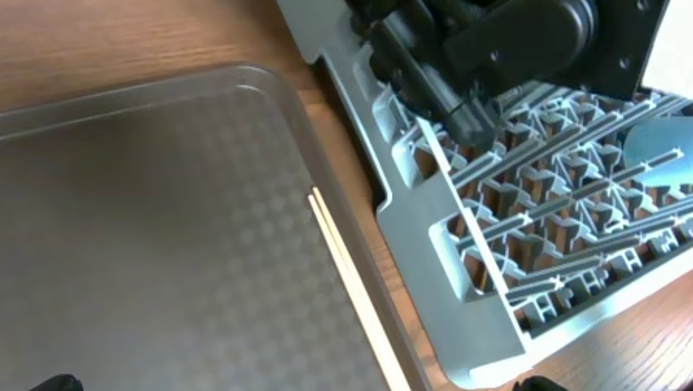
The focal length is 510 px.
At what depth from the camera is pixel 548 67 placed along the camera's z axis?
20.1 cm

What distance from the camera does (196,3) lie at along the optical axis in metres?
0.454

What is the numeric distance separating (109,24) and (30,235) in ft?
0.627

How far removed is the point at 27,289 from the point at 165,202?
11.2 cm

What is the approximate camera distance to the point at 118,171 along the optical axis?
0.372 metres

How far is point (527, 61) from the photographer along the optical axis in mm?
206

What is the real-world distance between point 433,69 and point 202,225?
21.8cm

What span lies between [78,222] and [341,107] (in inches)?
9.83

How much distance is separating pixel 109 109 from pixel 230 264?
6.10 inches

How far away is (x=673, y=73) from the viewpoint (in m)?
0.197

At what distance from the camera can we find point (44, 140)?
1.174ft

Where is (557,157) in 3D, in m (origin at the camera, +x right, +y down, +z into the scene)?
(0.215, -0.038, 0.540)

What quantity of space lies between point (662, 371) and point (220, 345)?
0.448 metres

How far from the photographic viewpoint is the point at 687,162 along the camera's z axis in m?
0.512

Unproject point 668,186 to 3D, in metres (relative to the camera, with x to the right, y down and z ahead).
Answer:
(0.353, -0.008, 0.584)

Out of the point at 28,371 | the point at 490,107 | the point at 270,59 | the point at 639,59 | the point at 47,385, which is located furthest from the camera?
the point at 270,59

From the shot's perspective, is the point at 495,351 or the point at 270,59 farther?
the point at 270,59

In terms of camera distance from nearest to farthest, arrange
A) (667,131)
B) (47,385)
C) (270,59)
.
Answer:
(47,385), (270,59), (667,131)

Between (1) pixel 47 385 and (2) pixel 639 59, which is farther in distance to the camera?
(2) pixel 639 59

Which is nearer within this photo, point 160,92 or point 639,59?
point 639,59

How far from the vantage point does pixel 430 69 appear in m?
0.256

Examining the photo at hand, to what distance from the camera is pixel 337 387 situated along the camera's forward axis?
0.381 meters

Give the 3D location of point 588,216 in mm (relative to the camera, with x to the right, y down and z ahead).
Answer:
(242, 22, 528)
